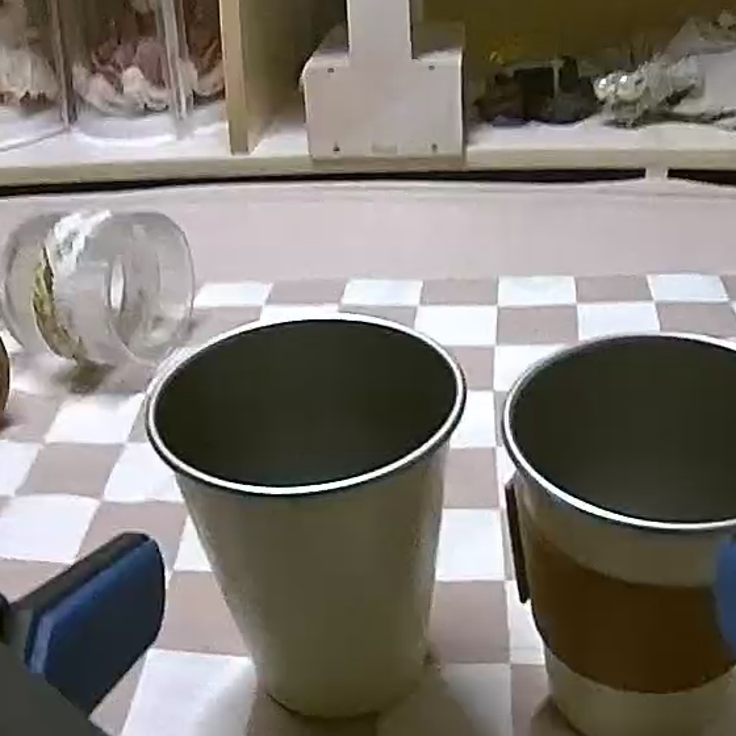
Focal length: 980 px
### How much does the plain steel cup measure along its longest side?
Approx. 11.0 centimeters

### What distance separates the brown sleeve at [626, 626] from the plain steel cup at [314, 509]?
Approx. 8.1 centimeters

